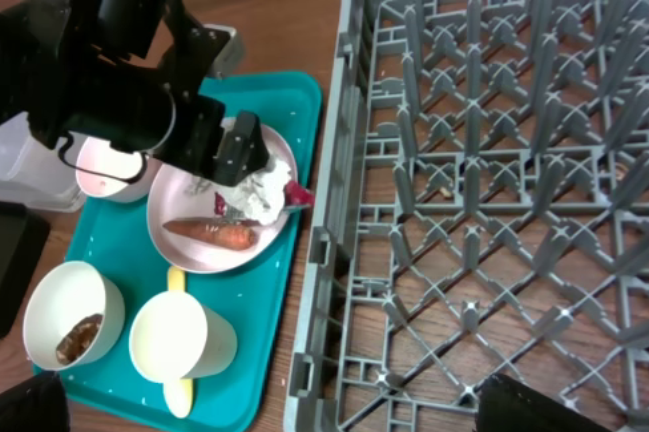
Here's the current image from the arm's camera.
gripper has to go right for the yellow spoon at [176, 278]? nope
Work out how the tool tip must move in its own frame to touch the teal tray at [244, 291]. left by 3.0 centimetres, down by 16.5 centimetres and forward by 31.1 centimetres
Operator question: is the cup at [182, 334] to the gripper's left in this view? yep
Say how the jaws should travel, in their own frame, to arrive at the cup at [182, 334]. left by 7.8 centimetres, down by 16.0 centimetres and forward by 23.3 centimetres
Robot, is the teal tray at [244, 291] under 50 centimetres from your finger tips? yep
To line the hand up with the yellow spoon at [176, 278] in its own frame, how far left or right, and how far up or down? left by 10.8 centimetres and down by 17.0 centimetres
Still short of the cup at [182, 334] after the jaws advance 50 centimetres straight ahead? nope
